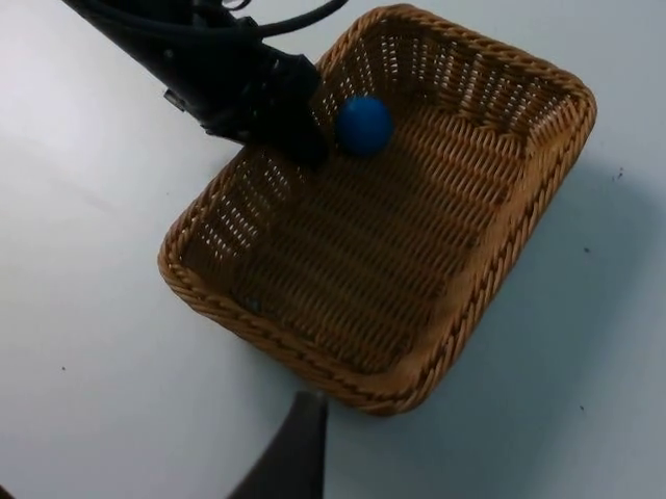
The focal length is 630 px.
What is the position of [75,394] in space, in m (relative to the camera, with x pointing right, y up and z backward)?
(-0.169, -0.084, -0.422)

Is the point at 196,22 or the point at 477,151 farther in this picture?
the point at 477,151

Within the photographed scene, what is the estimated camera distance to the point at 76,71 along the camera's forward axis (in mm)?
555

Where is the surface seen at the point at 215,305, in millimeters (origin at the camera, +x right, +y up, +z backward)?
(-68, -22, -374)

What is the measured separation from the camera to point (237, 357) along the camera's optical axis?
1.420 ft

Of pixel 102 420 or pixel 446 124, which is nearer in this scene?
pixel 102 420

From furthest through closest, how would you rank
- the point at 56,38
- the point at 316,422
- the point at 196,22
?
1. the point at 56,38
2. the point at 196,22
3. the point at 316,422

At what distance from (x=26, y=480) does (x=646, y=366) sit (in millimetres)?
406

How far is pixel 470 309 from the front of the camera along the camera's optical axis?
368 millimetres

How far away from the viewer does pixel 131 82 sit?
54.8cm

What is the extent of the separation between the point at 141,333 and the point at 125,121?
192 mm

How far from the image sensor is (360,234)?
470mm

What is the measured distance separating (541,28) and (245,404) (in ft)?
1.378

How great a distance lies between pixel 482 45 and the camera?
0.464 m

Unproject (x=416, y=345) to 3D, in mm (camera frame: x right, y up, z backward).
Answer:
(56, -51, -412)

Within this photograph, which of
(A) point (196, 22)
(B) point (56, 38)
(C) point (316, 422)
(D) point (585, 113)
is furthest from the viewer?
(B) point (56, 38)

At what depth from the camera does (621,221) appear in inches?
18.84

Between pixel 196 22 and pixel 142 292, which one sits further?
pixel 142 292

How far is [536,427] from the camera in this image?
40.8 centimetres

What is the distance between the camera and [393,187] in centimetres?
48.9

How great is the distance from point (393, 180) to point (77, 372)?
267 millimetres

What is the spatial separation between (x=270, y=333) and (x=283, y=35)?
320 mm

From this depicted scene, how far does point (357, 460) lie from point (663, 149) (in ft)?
1.134
